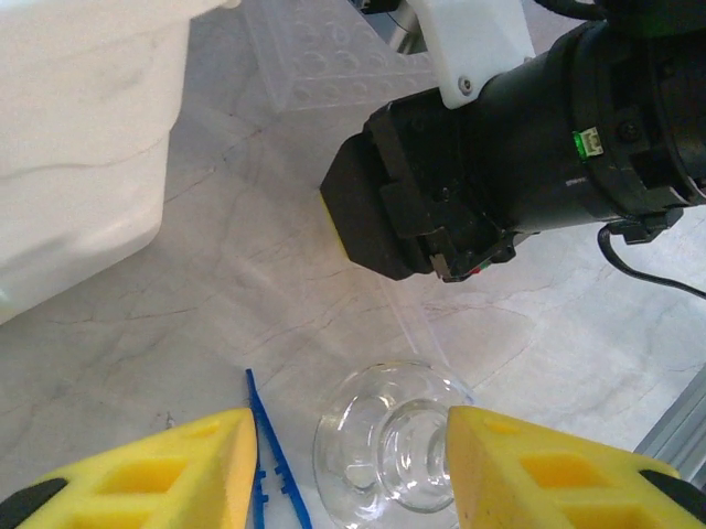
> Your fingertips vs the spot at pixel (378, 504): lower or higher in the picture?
higher
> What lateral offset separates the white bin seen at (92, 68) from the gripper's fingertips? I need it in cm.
4.4 cm to the left
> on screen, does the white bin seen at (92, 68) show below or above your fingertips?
above
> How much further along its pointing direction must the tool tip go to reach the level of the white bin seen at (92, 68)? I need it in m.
0.013 m
